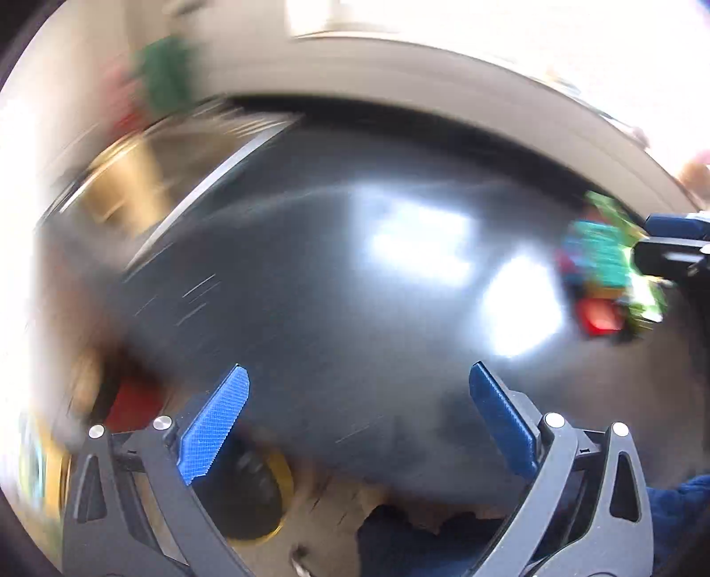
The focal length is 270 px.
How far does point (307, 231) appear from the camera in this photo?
0.285 meters

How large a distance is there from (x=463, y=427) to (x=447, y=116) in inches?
19.26

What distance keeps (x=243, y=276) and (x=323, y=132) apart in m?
0.318

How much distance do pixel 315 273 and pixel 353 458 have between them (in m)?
0.166

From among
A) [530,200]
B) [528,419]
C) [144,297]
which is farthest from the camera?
[530,200]

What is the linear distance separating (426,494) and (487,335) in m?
0.148

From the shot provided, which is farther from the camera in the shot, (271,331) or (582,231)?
(582,231)

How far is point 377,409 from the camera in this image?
19.1 cm

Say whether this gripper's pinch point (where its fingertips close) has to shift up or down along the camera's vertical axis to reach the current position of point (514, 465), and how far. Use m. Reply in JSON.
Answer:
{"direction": "down", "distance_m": 0.022}

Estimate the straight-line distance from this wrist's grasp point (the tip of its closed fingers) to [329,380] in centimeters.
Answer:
8.3

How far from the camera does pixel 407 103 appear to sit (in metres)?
0.420

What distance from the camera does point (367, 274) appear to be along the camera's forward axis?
257 millimetres

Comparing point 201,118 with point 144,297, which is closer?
point 144,297

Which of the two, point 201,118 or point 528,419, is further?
point 201,118

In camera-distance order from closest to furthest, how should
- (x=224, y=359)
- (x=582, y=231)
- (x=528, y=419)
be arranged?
1. (x=528, y=419)
2. (x=224, y=359)
3. (x=582, y=231)

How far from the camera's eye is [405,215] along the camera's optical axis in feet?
1.001

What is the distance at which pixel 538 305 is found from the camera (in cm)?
24.7

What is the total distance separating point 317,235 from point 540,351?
25.9cm

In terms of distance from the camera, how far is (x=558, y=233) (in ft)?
1.034

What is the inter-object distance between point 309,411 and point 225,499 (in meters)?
0.518

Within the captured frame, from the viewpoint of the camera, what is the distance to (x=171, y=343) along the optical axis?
0.208 meters

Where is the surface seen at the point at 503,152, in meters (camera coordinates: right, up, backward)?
(0.274, 0.251, -0.407)

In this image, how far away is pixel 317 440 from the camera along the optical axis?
0.176m

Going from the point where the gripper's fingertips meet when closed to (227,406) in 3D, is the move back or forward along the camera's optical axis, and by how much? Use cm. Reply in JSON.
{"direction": "back", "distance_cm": 3.9}

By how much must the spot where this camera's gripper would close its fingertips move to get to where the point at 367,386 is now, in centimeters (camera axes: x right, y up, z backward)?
(0.9, -4.1, -7.0)

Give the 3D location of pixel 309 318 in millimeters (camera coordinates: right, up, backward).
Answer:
(-40, -26, -230)

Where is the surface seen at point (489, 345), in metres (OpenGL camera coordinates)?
(0.121, -0.052, -0.222)
